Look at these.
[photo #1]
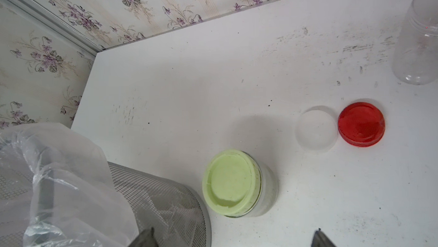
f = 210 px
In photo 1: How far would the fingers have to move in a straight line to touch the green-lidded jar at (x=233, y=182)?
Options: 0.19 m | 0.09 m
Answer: 0.19 m
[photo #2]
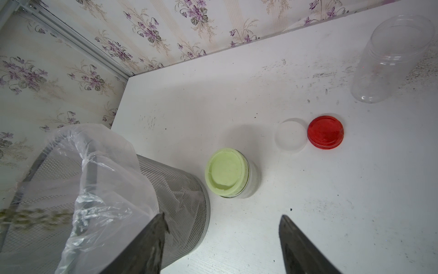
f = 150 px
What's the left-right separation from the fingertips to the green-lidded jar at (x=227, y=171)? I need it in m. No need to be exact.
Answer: right by 0.01 m
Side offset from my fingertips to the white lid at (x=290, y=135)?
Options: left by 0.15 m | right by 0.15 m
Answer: right by 0.15 m
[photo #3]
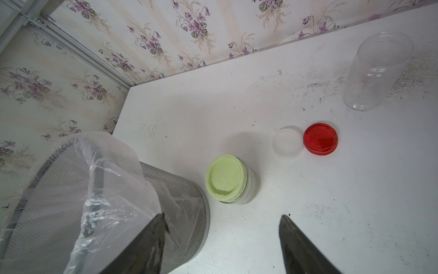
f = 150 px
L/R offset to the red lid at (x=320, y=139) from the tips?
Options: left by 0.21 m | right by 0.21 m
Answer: right by 0.21 m
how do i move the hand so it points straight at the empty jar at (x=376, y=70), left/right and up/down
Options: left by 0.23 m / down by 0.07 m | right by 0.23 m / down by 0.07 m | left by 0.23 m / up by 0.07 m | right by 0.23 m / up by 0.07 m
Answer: right by 0.23 m / up by 0.07 m
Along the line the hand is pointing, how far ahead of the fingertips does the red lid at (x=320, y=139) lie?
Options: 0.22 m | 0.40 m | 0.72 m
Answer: 0.22 m
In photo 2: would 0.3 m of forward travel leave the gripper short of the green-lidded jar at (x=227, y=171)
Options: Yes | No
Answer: No
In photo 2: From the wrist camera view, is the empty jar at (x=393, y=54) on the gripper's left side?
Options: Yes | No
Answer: No
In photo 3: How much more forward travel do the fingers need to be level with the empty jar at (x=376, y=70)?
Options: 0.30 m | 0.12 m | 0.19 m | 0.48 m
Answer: 0.19 m
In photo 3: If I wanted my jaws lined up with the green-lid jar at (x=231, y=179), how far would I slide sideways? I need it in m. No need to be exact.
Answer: right by 0.02 m
